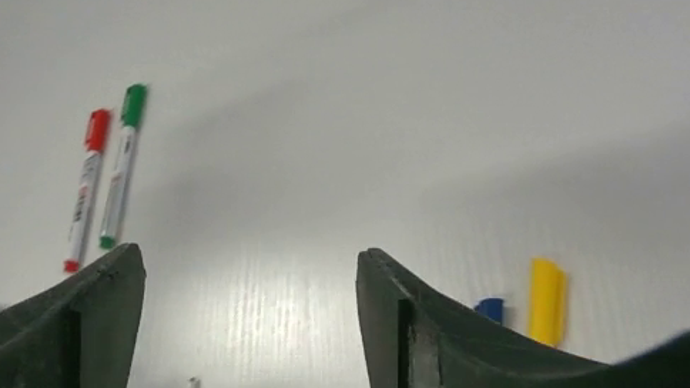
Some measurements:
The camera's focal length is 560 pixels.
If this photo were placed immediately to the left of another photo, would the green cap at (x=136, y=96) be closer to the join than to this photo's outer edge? no
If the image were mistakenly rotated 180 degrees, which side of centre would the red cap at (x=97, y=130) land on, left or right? right
